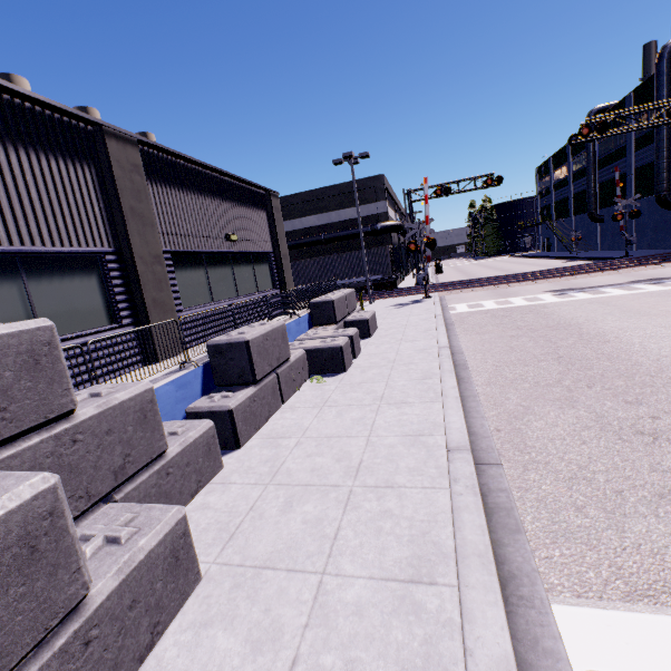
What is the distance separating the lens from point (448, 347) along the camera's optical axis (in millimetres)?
10856

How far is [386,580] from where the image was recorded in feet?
10.9

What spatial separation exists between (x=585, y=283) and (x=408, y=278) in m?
29.5

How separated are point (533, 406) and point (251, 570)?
5.71 metres

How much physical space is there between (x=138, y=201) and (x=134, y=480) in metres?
6.29

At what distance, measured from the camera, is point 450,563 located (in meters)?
3.40

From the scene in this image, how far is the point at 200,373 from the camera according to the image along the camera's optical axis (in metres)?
7.01

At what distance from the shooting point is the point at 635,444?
5.21 m

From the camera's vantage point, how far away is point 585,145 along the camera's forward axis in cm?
4127

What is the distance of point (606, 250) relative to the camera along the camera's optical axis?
42.3m

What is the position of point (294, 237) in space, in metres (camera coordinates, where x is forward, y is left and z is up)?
(37.31, 4.28, 10.28)

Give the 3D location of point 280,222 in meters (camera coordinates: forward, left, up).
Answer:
(15.41, 2.40, 4.93)

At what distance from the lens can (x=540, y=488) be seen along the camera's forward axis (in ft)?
15.1

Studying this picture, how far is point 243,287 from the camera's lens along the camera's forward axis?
12.6 metres

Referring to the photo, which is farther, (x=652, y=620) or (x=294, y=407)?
(x=294, y=407)

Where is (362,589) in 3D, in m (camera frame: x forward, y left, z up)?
(3.27, -0.25, -2.30)

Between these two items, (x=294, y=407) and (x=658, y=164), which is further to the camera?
(x=658, y=164)

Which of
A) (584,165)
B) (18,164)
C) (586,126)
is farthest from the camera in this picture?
(584,165)

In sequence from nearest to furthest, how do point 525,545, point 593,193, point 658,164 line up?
point 525,545 → point 658,164 → point 593,193

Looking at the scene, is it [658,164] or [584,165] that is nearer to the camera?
[658,164]

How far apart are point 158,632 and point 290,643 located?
1174 mm

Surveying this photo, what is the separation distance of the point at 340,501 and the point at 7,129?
766 centimetres

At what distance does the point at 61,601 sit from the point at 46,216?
20.4ft
